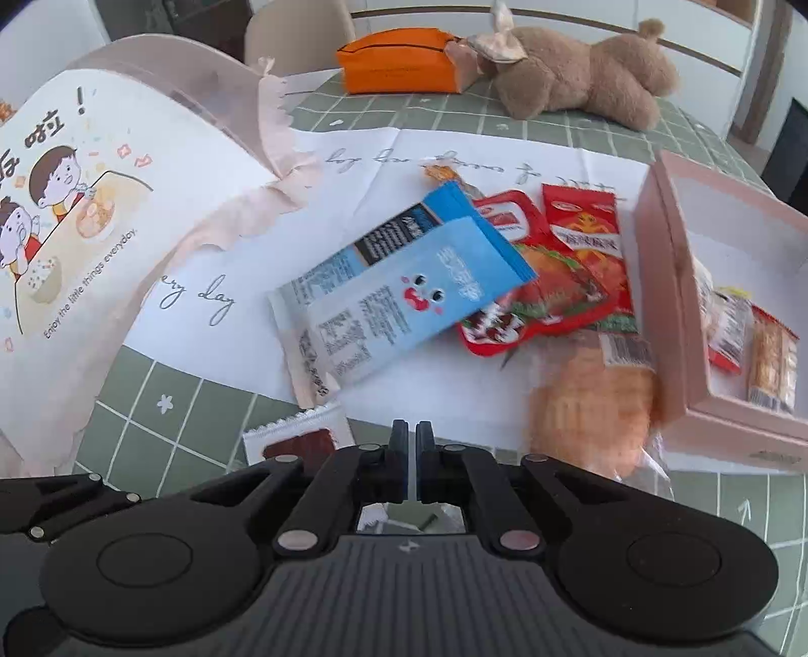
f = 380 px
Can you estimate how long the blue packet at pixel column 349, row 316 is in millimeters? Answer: 149
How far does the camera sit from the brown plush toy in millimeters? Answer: 293
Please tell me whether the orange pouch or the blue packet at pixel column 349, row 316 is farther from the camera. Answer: orange pouch
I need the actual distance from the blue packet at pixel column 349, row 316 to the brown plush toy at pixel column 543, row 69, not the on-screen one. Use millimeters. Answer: 323
